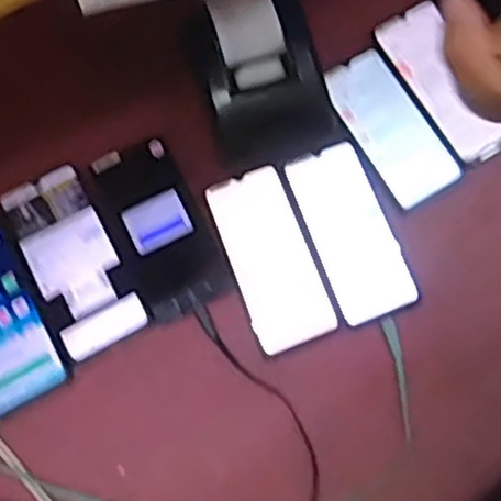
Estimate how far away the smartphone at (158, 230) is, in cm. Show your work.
Edge pixels: (106, 153), (189, 312)
Physical size across the line of sight ≈ 16.3 cm
Size in the image = √((189 - 106)² + (312 - 153)²) = 179 px
Focal length ≈ 740 px
Distance from the camera = focal length · physical size / size in the image = 740 · 16.3 / 179 = 67.4 cm
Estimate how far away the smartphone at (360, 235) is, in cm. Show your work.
Edge pixels: (317, 154), (385, 315)
Physical size across the line of sight ≈ 16.0 cm
Size in the image = √((385 - 317)² + (315 - 154)²) = 175 px
Distance from the camera = focal length · physical size / size in the image = 740 · 16.0 / 175 = 67.7 cm
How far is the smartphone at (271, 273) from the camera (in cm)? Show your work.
Edge pixels: (232, 178), (301, 344)
Physical size across the line of sight ≈ 16.2 cm
Size in the image = √((301 - 232)² + (344 - 178)²) = 180 px
Distance from the camera = focal length · physical size / size in the image = 740 · 16.2 / 180 = 66.6 cm
